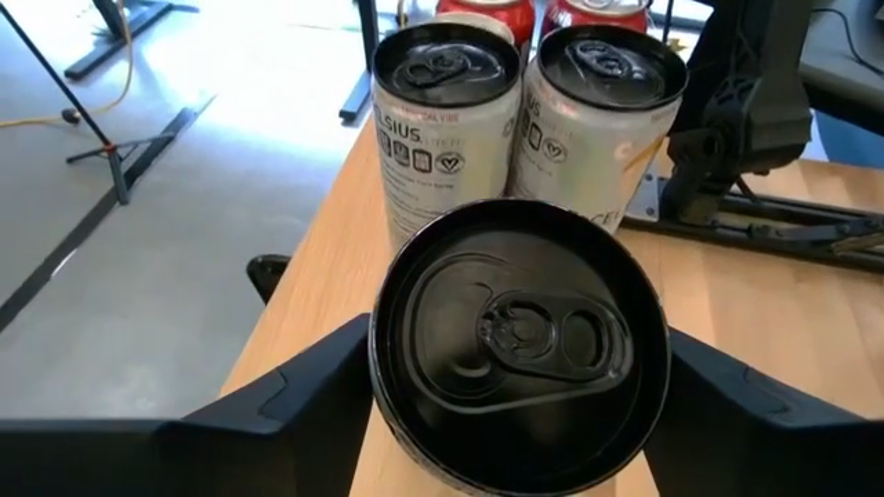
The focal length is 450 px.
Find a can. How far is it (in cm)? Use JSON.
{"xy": [605, 76], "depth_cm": 15.8}
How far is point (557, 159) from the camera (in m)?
0.17
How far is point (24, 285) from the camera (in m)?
1.41
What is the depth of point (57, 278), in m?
1.43
